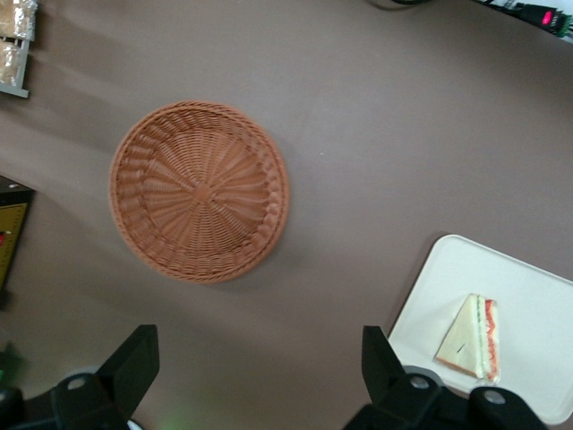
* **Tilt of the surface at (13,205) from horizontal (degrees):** 88
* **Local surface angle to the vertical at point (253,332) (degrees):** 90
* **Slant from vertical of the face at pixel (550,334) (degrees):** 90
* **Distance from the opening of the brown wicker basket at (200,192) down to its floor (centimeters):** 4.4
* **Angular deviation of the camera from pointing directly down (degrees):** 8
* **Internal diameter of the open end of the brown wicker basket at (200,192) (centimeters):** 27.4
